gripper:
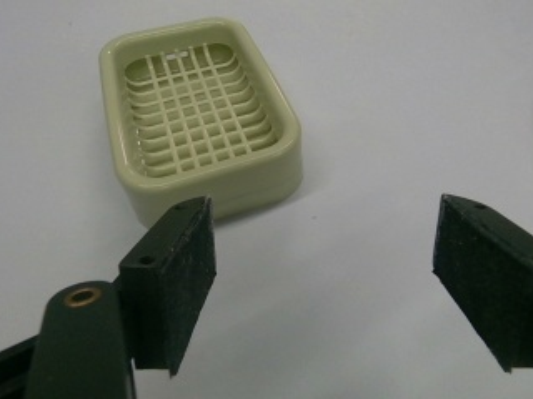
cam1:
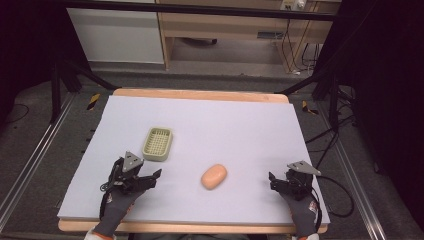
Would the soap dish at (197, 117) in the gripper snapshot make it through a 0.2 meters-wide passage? Yes.
